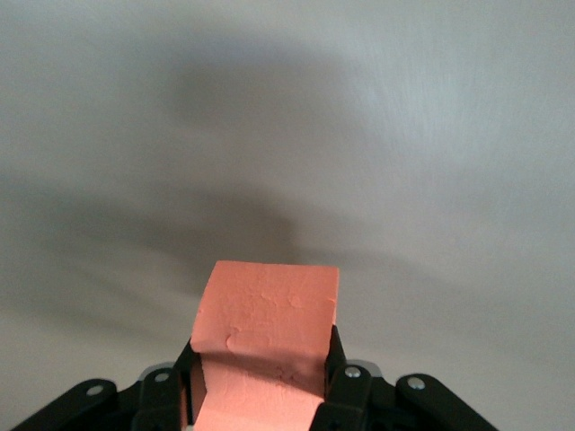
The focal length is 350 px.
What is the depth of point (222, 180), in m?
0.21
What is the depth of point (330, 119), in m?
0.19
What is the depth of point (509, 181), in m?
0.20
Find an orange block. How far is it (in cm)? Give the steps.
Location: (266, 316)
Edge pixels: (192, 344), (327, 352)
Apparent size = sqrt((327 - 192)**2 + (352 - 344)**2) = 135 px
Actual size ~ 5.2 cm
Distance from the camera = focal length * actual size / apparent size = 350 * 5.2 / 135 = 13.5 cm
